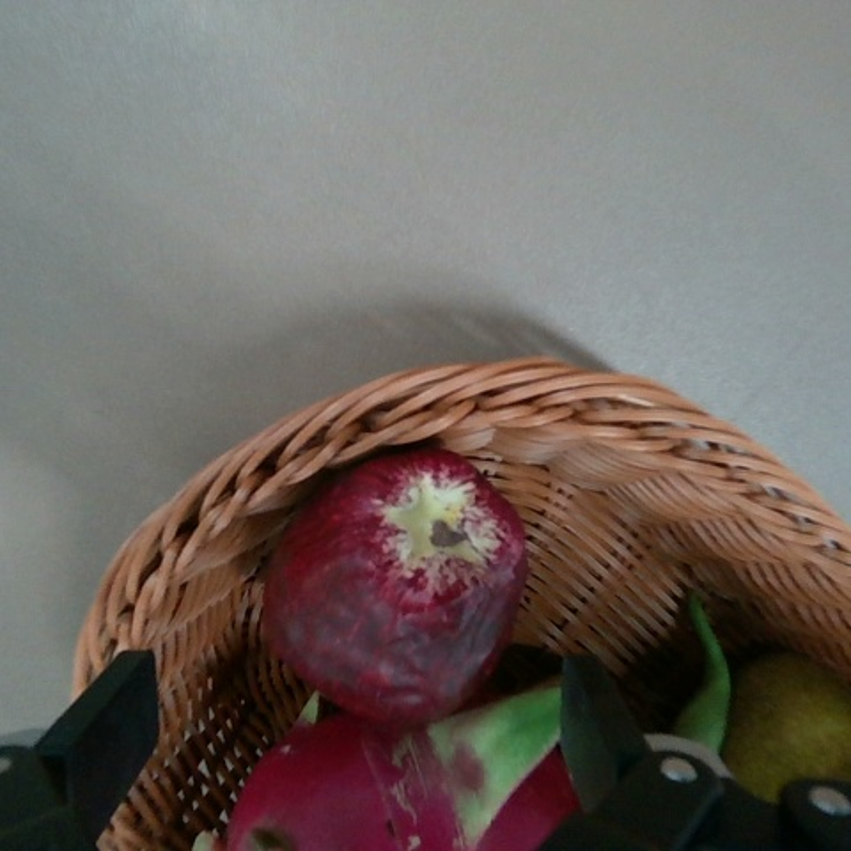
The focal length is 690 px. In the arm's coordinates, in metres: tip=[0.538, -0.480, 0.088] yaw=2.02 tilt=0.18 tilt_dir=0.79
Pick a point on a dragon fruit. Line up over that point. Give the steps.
Dragon fruit: pixel (362, 798)
Spot straight below the gripper: (359, 682)
Gap right in the image ≈ 0.000 m
Gap up in the image ≈ -0.038 m
Image right, in the arm's axes = (cos(yaw), sin(yaw)) = (cos(2.02), sin(2.02)) = (-0.434, 0.901)
Image up, in the arm's axes = (-sin(yaw), cos(yaw)) = (-0.901, -0.434)
Move = gap right * image right + gap up * image up = 0.000 * (-0.434, 0.901) + (-0.038) * (-0.901, -0.434) = (0.034, 0.016) m
New position = tip + move = (0.538, -0.480) + (0.034, 0.016) = (0.572, -0.464) m
Distance to move = sqrt(0.034^2 + 0.016^2) = 0.038 m
Lined up before moving (within 0.02 m)? 0.038 >= 0.02, so no
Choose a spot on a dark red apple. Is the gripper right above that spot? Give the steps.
Dark red apple: pixel (394, 585)
Spot straight below the gripper: (359, 682)
Gap right in the image ≈ 0.009 m
Gap up in the image ≈ 0.027 m
Image right, in the arm's axes = (cos(yaw), sin(yaw)) = (cos(2.02), sin(2.02)) = (-0.434, 0.901)
Image up, in the arm's axes = (-sin(yaw), cos(yaw)) = (-0.901, -0.434)
Move = gap right * image right + gap up * image up = 0.009 * (-0.434, 0.901) + 0.027 * (-0.901, -0.434) = (-0.028, -0.004) m
New position = tip + move = (0.538, -0.480) + (-0.028, -0.004) = (0.510, -0.484) m
Distance to move = sqrt((-0.028)^2 + (-0.004)^2) = 0.028 m
Lined up (within 0.02 m)? 0.028 >= 0.02, so no
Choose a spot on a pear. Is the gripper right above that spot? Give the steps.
Pear: pixel (796, 720)
Spot straight below the gripper: (359, 682)
Gap right in the image ≈ 0.136 m
Gap up in the image ≈ -0.043 m
Image right, in the arm's axes = (cos(yaw), sin(yaw)) = (cos(2.02), sin(2.02)) = (-0.434, 0.901)
Image up, in the arm's axes = (-sin(yaw), cos(yaw)) = (-0.901, -0.434)
Move = gap right * image right + gap up * image up = 0.136 * (-0.434, 0.901) + (-0.043) * (-0.901, -0.434) = (-0.020, 0.141) m
New position = tip + move = (0.538, -0.480) + (-0.020, 0.141) = (0.518, -0.339) m
Distance to move = sqrt((-0.020)^2 + 0.141^2) = 0.142 m
Lined up (within 0.02 m)? 0.142 >= 0.02, so no
